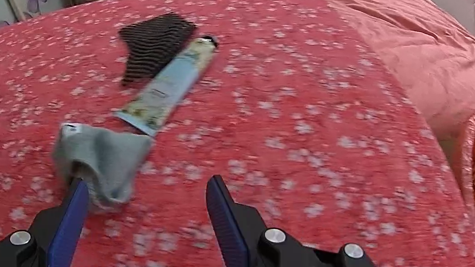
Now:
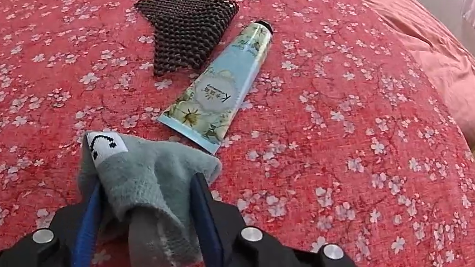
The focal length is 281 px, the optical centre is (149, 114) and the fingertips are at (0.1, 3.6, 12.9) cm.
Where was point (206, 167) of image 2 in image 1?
[133, 143]
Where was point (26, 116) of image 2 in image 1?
[32, 119]
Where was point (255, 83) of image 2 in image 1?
[195, 85]
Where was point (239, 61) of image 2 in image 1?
[180, 69]
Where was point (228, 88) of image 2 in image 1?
[168, 89]
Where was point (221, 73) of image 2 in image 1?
[164, 79]
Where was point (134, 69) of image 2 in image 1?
[109, 82]
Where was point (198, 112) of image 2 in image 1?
[144, 108]
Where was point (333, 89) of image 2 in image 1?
[268, 84]
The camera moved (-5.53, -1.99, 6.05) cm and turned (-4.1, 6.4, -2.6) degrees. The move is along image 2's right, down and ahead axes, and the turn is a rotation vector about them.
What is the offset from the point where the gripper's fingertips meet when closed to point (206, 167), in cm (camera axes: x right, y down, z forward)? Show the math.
Match in image 1: (133, 143)
Lens distortion: small
With the camera's turn undone = (133, 143) rotated by (4.1, -6.4, 2.6) degrees = (100, 122)
Parallax in x = 100 − 206 = -106 px
Pixels from centre = 100 − 149 = -49 px
Depth = (focal length × move right − pixels from centre × move ahead) / parallax = (281 × (-5.53) − (-49) × 6.05) / (-106) = (-1553.93 − (-296.45)) / (-106) = -1257.48 / (-106) = 11.9 cm
Right of the camera = (x − centre x) × depth / focal length = (206 − 149) × 11.9 / 281 = 2.4 cm
Down from the camera = (y − centre y) × depth / focal length = (167 − 114) × 11.9 / 281 = 2.2 cm
From the fingertips = (right, down, depth) − fingertips = (2.4, 2.2, 11.9) − (0.1, 3.6, 12.9) = (2.3, -1.4, -1.0) cm
Is that point where the fingertips would close? maybe
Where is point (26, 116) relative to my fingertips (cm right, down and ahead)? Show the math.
Match in image 1: (32, 119)
Lens distortion: small
With the camera's turn undone = (32, 119) rotated by (4.1, -6.4, 2.6) degrees = (-7, 92)
Parallax in x = -7 − 26 = -33 px
Pixels from centre = -7 − 149 = -156 px
Depth = (focal length × move right − pixels from centre × move ahead) / parallax = (281 × (-5.53) − (-156) × 6.05) / (-33) = (-1553.93 − (-943.8)) / (-33) = -610.13 / (-33) = 18.5 cm
Right of the camera ≈ -8.7 cm
Down from the camera ≈ 0.1 cm
From the fingertips = (right, down, depth) − fingertips = (-8.7, 0.1, 18.5) − (0.1, 3.6, 12.9) = (-8.8, -3.5, 5.6) cm
Is that point where the fingertips would close? no
